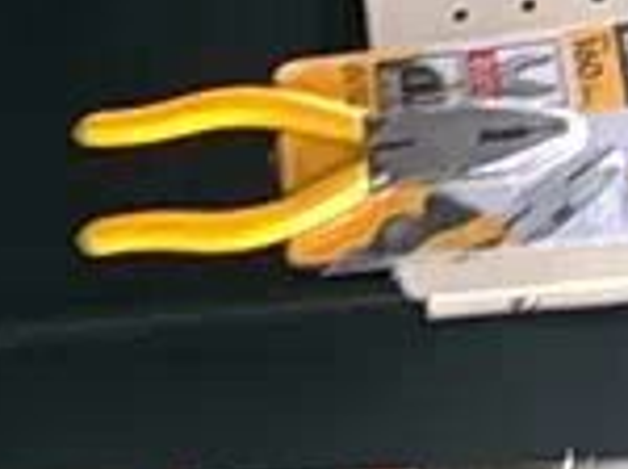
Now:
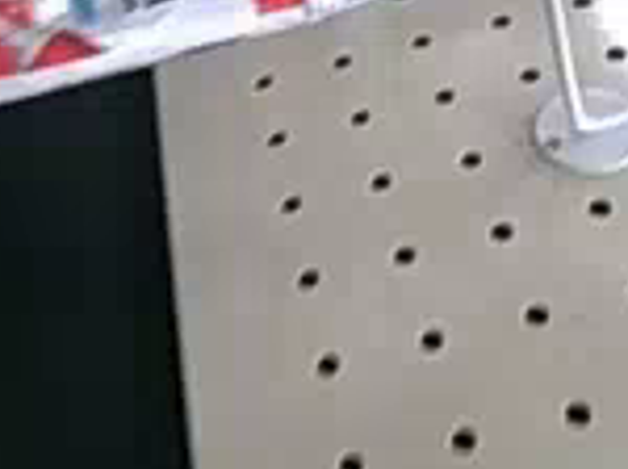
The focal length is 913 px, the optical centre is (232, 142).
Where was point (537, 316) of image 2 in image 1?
out of view
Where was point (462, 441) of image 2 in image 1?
[527, 6]
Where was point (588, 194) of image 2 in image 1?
out of view
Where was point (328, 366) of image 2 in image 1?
out of view
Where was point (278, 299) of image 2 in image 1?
out of view
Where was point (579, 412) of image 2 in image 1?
out of view
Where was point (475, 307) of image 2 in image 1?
out of view
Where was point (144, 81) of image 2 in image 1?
out of view
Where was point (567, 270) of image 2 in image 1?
out of view
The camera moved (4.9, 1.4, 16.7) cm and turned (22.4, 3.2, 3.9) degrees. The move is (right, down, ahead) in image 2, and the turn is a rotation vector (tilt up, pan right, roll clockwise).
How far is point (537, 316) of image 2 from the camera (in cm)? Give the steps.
Same point in image 1: out of view, so can't triangulate
Depth by eye ≈ 24.7 cm
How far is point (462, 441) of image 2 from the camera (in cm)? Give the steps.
Same point in image 1: (527, 6)
Lens distortion: small
Without the rotation = (527, 6) rotated by (-22.4, -3.2, -3.9) degrees = (477, 349)
Disparity in y = 349 - 441 = -92 px
Pixels from centre = 349 - 142 = 207 px
Depth = (focal length × move down - pixels from centre × move ahead) / disparity = (913 × 1.4 - 207 × 16.7) / (-92) = (1278.2 - 3456.9) / (-92) = -2178.7 / (-92) = 23.7 cm
